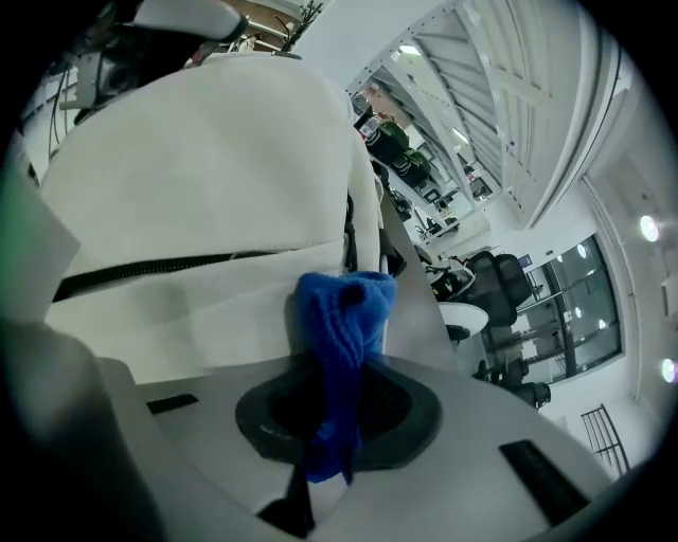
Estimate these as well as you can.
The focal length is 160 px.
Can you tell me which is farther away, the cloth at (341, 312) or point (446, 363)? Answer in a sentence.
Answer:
That's point (446, 363).
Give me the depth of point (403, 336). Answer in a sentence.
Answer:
The camera is 26.4 centimetres from point (403, 336).
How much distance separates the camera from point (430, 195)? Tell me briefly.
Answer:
Estimated at 131.0 centimetres.
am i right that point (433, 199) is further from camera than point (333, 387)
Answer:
Yes.
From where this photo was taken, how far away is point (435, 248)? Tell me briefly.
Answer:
Somewhere near 452.7 centimetres.
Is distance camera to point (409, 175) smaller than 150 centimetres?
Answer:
Yes.
